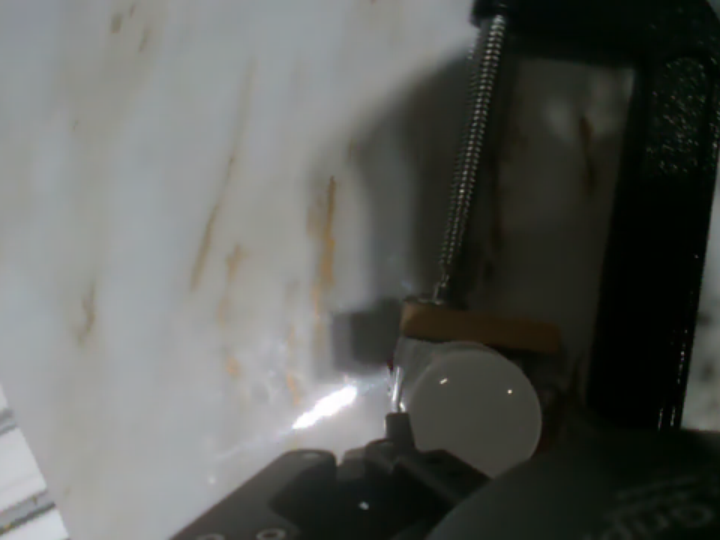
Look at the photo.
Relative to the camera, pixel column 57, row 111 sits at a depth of 35 centimetres.
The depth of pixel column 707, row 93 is 34 centimetres.
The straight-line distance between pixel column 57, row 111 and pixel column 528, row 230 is 25 centimetres.
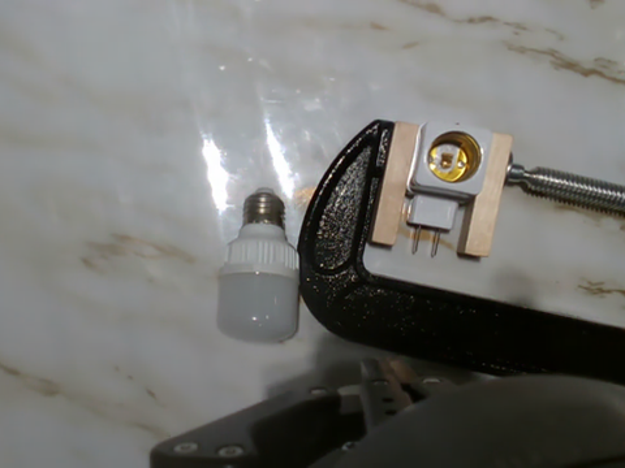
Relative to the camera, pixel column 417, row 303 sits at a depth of 37 centimetres.
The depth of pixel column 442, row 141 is 36 centimetres.
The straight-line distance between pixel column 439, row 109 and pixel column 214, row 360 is 22 centimetres.
